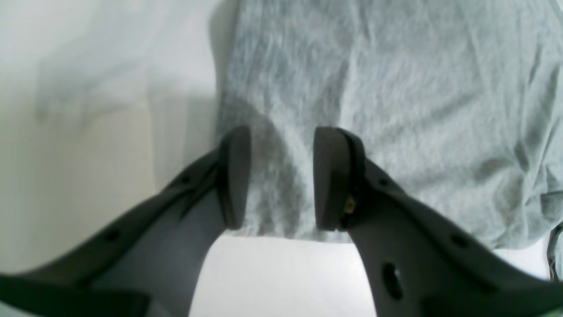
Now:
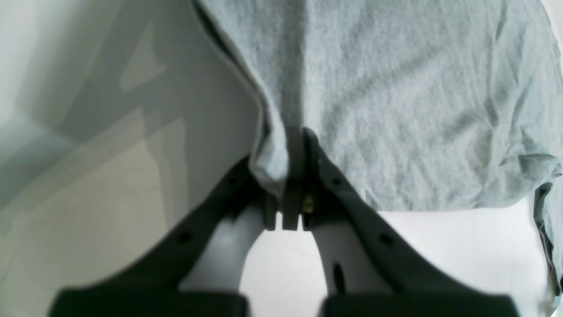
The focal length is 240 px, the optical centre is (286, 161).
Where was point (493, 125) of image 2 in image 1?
[524, 169]
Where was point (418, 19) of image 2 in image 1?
[453, 68]
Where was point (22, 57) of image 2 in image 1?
[129, 108]
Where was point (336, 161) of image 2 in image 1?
hidden
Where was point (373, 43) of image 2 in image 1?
[407, 93]
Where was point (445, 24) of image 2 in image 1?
[480, 72]
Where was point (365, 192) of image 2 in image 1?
hidden
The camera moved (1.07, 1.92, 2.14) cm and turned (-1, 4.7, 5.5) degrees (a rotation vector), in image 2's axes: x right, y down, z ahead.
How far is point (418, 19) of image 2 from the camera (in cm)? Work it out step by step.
Same point in image 1: (453, 68)
Lens distortion: small
With the camera's turn undone = (453, 68) rotated by (1, -4.7, -5.5) degrees = (417, 54)
Parallax in y = 54 - 19 = 35 px
Pixels from centre = 54 - 161 = -107 px
Depth = (focal length * move down - pixels from centre * move ahead) / parallax = (240 * 1.92 - (-107) * 2.14) / 35 = (460.8 - (-228.98)) / 35 = 689.78 / 35 = 19.7 cm
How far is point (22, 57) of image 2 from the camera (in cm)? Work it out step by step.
Same point in image 1: (129, 108)
Lens distortion: too large to triangulate
Depth by eye: about 8.7 cm
